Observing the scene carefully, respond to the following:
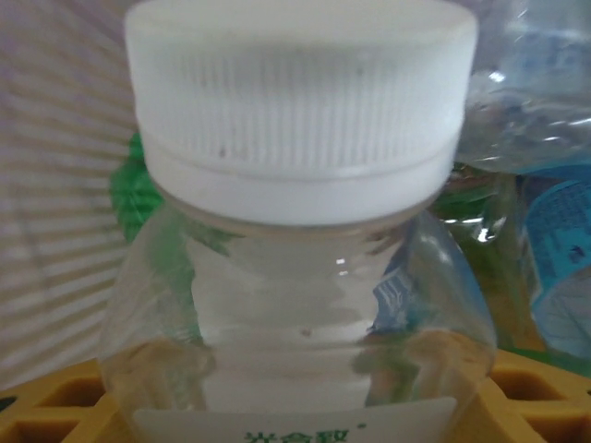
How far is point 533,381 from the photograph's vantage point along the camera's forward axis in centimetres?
6.8

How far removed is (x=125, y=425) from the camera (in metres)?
0.062

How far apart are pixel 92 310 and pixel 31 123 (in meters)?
0.179

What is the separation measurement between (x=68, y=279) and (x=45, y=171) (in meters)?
0.096

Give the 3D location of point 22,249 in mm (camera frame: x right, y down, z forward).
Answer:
(-203, 23, 269)

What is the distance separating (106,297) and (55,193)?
123 millimetres

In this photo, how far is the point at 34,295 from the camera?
28.2 cm

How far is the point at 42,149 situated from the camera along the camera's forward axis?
0.930ft

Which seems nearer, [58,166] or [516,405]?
[516,405]

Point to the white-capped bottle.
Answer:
[295, 277]

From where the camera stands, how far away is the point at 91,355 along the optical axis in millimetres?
349

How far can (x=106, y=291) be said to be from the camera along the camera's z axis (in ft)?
1.202

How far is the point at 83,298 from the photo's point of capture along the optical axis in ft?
1.099

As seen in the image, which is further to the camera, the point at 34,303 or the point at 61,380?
the point at 34,303

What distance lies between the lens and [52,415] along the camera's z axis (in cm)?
5.9

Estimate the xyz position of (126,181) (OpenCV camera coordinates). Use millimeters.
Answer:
(-161, -37, 350)

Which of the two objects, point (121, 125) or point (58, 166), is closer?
point (58, 166)

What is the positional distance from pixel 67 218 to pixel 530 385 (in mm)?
345
